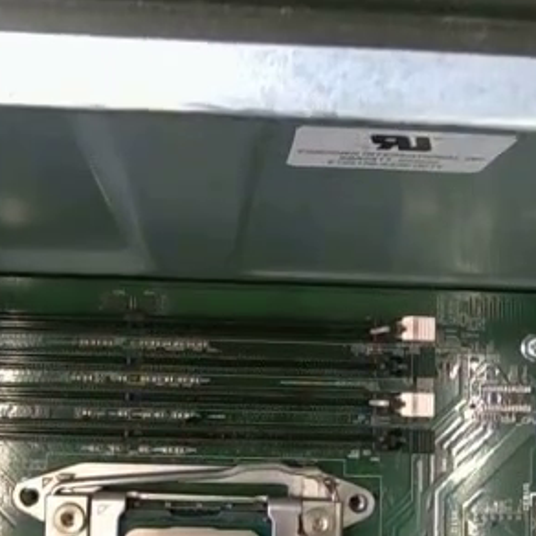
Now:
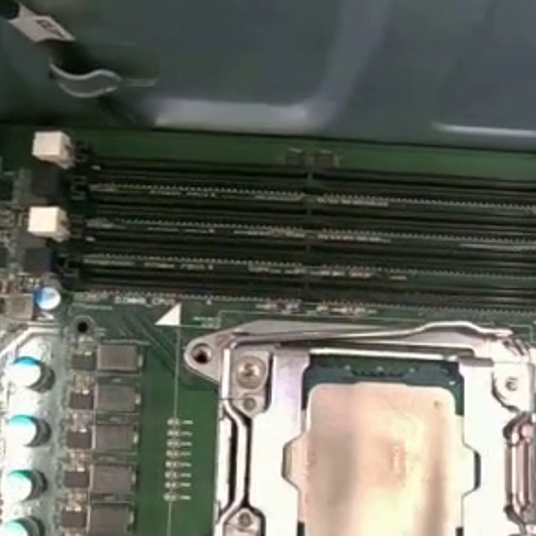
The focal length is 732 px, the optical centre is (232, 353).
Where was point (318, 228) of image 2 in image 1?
[139, 371]
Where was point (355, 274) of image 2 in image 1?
[175, 415]
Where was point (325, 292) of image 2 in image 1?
[148, 433]
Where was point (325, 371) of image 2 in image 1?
[144, 513]
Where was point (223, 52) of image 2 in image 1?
[19, 232]
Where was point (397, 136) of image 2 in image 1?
[219, 276]
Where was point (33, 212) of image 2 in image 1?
out of view
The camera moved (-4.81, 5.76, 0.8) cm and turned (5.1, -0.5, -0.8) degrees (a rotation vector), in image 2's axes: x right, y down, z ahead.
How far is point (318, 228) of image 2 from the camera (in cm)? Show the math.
In image 1: (139, 371)
Lens distortion: small
With the camera's turn undone = (139, 371) rotated by (-5.1, 0.5, 0.8) degrees = (144, 435)
Parallax in y = 435 - 228 = 207 px
Pixels from centre = 435 - 353 = 82 px
Depth = (focal length * move down - pixels from centre * move ahead) / parallax = (732 * 5.76 - 82 * 0.8) / 207 = (4216.32 - 65.6) / 207 = 4150.72 / 207 = 20.1 cm
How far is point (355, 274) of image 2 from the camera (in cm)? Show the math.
In image 1: (175, 415)
Lens distortion: small
With the camera's turn undone = (175, 415) rotated by (-5.1, 0.5, 0.8) degrees = (179, 480)
Parallax in y = 480 - 274 = 206 px
Pixels from centre = 480 - 353 = 127 px
Depth = (focal length * move down - pixels from centre * move ahead) / parallax = (732 * 5.76 - 127 * 0.8) / 206 = (4216.32 - 101.6) / 206 = 4114.72 / 206 = 20.0 cm
